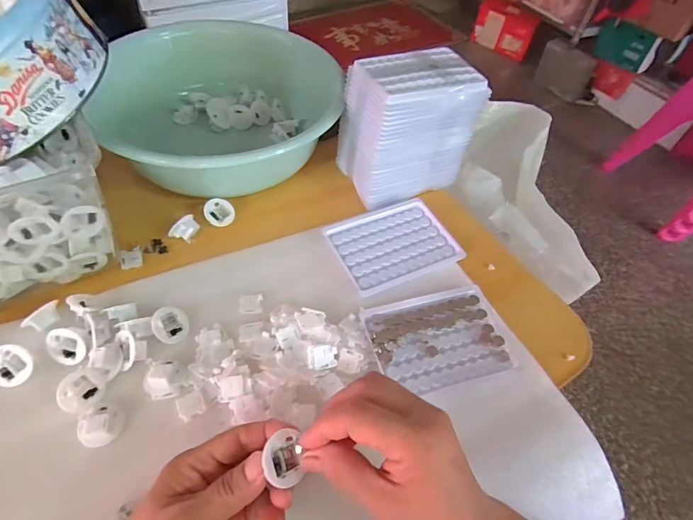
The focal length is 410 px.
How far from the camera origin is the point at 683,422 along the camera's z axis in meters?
1.117

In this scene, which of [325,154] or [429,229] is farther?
[325,154]

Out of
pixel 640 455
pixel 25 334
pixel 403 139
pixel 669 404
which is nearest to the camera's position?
pixel 25 334

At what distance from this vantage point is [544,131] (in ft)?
2.366

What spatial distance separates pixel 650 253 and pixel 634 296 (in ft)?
1.033

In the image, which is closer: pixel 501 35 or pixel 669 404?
pixel 669 404

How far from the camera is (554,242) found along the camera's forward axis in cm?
60.2

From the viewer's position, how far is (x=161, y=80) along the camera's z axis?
547 millimetres

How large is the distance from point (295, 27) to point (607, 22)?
1.531 meters

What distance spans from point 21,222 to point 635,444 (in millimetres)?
1336

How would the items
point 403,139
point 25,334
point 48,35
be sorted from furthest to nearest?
point 403,139 > point 25,334 > point 48,35

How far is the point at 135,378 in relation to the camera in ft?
1.119

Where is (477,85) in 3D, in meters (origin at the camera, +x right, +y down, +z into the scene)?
(0.137, -0.183, 0.429)

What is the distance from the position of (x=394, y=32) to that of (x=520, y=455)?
104.39 inches

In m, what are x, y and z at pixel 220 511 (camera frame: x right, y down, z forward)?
(-0.073, 0.146, 0.237)

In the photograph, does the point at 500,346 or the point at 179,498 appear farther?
the point at 500,346

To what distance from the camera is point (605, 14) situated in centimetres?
198.4

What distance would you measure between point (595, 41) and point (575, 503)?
97.13 inches

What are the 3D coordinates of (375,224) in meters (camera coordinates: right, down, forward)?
(0.033, -0.040, 0.465)

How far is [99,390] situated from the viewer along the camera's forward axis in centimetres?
33.3

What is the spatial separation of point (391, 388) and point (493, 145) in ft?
2.109

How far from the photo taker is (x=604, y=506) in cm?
33.6

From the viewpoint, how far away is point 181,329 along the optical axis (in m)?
0.367
